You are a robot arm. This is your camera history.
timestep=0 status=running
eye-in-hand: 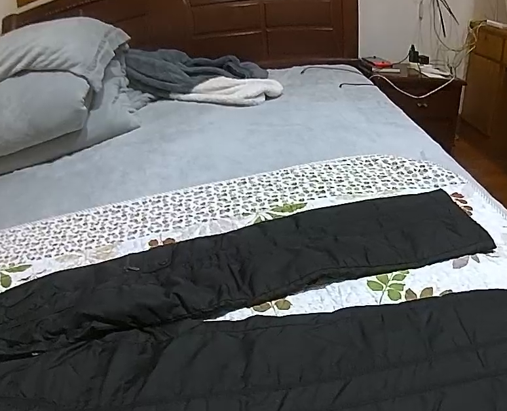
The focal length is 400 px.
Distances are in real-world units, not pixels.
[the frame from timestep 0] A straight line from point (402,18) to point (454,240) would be 1826 mm long.
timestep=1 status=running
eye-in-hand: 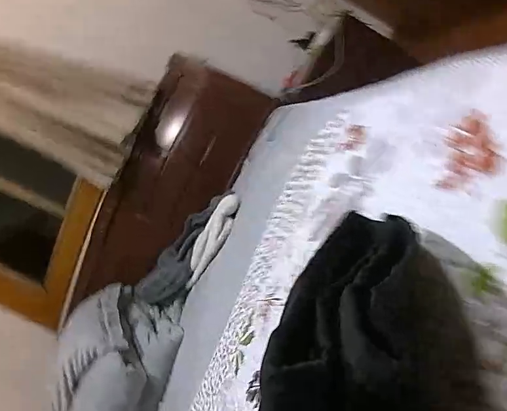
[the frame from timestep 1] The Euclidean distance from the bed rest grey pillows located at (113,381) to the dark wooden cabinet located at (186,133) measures 1231 mm.
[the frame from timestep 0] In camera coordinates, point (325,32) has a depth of 1897 mm.
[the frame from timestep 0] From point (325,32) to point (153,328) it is 1779 mm.
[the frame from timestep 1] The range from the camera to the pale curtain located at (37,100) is 1836 mm.
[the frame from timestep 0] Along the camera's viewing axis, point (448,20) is 2006 mm out.
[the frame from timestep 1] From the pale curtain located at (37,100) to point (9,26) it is 603 mm.
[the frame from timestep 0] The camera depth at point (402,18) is 1997 mm.
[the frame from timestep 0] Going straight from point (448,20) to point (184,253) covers 2159 mm.
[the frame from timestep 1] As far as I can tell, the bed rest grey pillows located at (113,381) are 1248 mm from the camera.
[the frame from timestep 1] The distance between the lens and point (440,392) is 193 mm.
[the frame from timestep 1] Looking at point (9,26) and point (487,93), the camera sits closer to point (487,93).
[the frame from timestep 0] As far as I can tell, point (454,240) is 647 mm from the camera.
